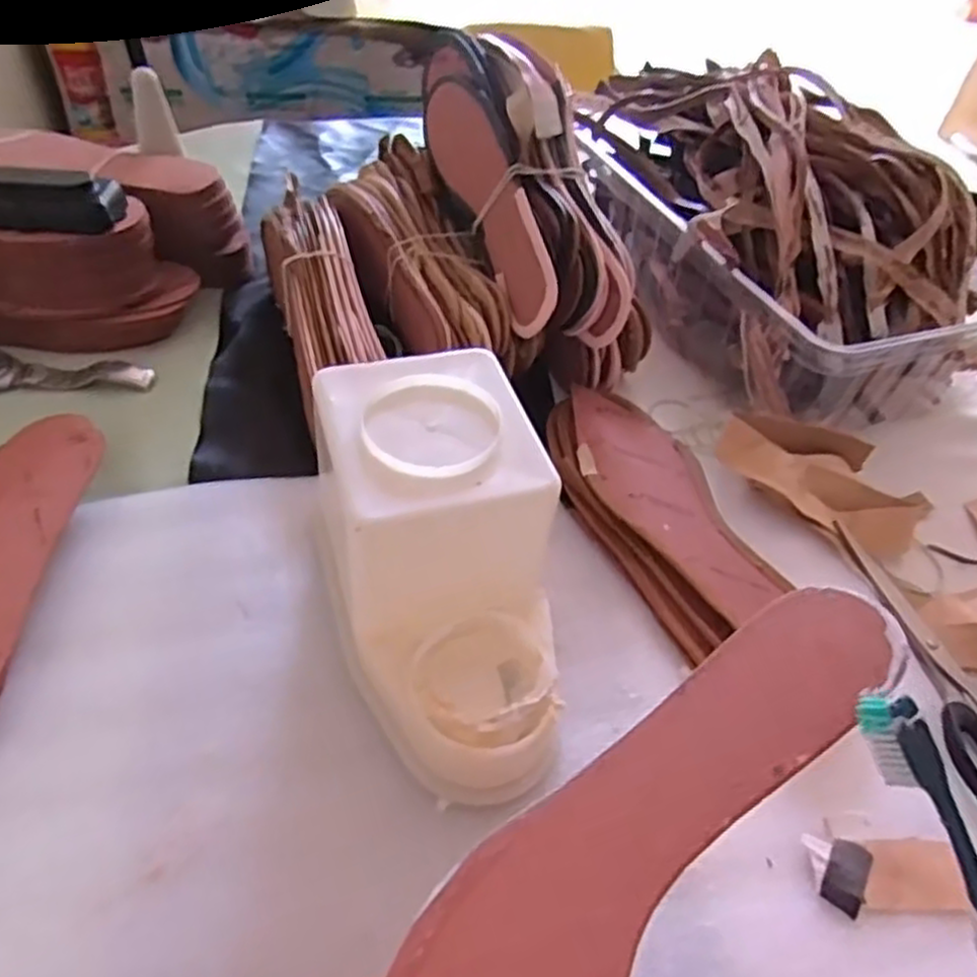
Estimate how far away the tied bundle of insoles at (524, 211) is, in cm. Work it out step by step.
Endpoints: (462, 32), (599, 389)
Actual span ≈ 28.2 cm
Apparent span = √((599 - 462)² + (389 - 32)²) = 382 px
Focal length ≈ 770 px
Distance from the camera = focal length · actual span / apparent span = 770 · 28.2 / 382 = 56.8 cm
